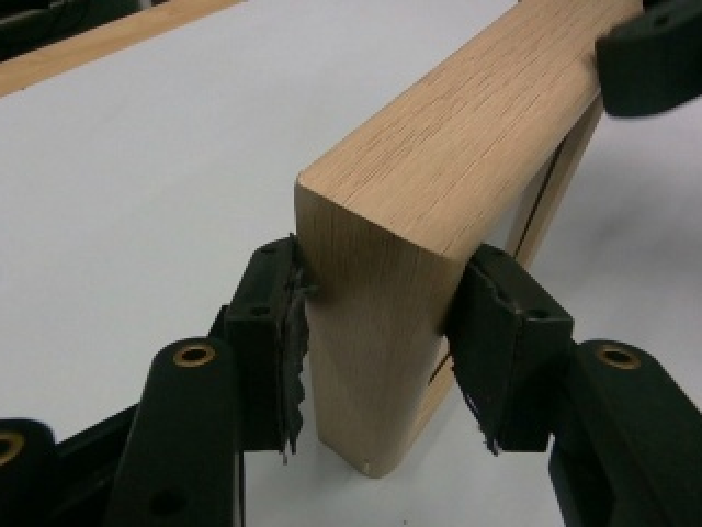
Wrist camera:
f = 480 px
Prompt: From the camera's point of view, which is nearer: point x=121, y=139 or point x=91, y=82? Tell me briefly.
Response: Point x=121, y=139, I think.

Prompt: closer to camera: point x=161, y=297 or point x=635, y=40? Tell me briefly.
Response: That's point x=635, y=40.

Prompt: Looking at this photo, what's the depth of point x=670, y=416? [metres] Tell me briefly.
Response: Its depth is about 0.057 m.

